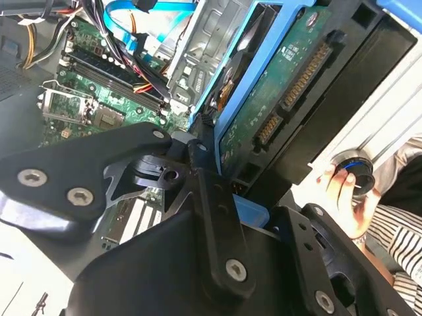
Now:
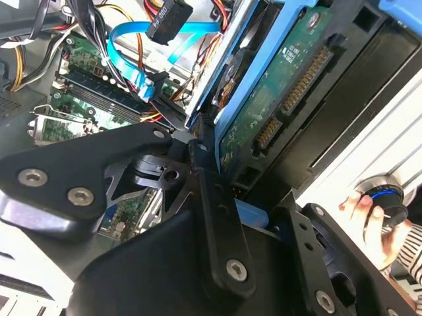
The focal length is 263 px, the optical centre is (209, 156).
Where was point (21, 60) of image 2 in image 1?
[32, 39]
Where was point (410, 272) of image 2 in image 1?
[389, 252]
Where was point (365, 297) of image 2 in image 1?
on the gripper
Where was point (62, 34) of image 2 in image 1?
[67, 17]
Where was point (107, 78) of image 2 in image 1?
[106, 57]
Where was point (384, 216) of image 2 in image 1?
[355, 186]
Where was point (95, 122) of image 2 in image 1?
[96, 98]
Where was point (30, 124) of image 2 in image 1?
[39, 97]
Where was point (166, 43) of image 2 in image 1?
[147, 11]
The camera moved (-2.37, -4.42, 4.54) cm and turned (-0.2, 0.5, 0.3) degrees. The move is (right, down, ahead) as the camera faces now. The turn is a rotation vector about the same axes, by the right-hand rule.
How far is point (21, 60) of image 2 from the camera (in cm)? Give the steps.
Same point in image 1: (32, 39)
Lens distortion: small
With the camera's turn undone = (32, 39) rotated by (0.2, -0.5, -0.3) degrees = (28, 38)
Disparity in y = 38 − 60 = -22 px
Pixels from centre = 38 − 156 = -118 px
Depth = (focal length × move down − pixels from centre × move ahead) ÷ disparity = (263 × (-4.42) − (-118) × 4.54) ÷ (-22) = (-1162.46 − (-535.72)) ÷ (-22) = -626.74 ÷ (-22) = 28.5 cm
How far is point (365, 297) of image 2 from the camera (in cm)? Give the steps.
Same point in image 1: it moves with the camera, so can't triangulate
Depth ≈ 8.0 cm
